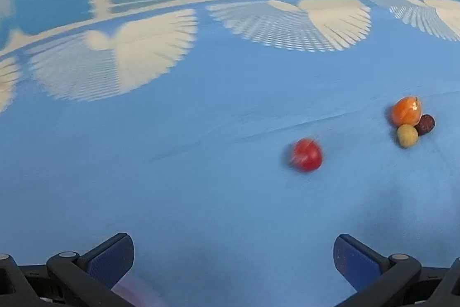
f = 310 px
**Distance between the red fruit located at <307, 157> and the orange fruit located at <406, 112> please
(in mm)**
Somewhere around 138 mm.

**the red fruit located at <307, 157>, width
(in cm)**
That'd be about 2.9 cm.

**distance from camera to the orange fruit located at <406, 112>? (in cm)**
The camera is 30.9 cm from the orange fruit located at <406, 112>.

